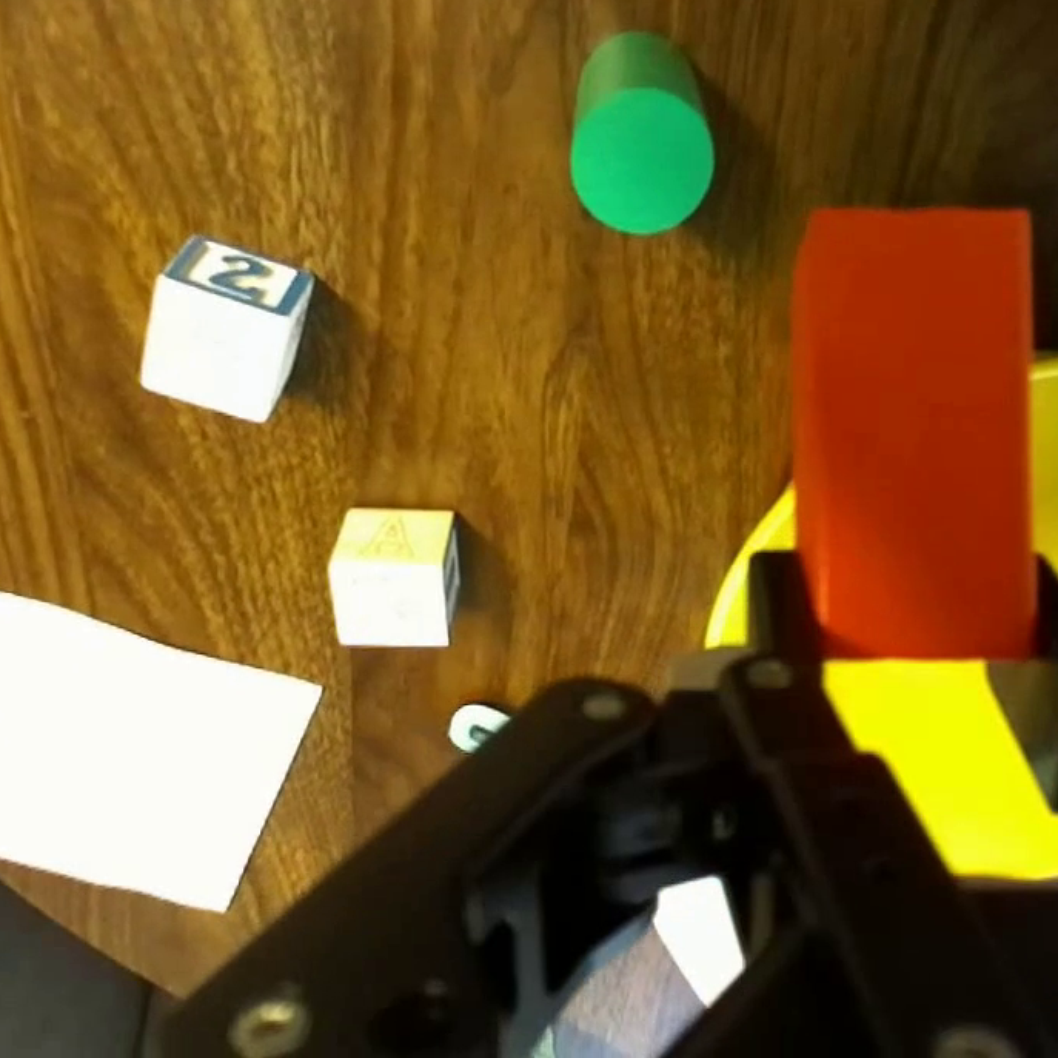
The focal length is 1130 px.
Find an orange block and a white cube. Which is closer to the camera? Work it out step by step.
Orange block: pixel (910, 282), depth ~ 15.1 cm
White cube: pixel (227, 313), depth ~ 26.7 cm
Comparison: 15.1 < 26.7
Closer: orange block
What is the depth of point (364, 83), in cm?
26.8
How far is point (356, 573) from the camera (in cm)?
31.2
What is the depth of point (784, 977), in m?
0.086
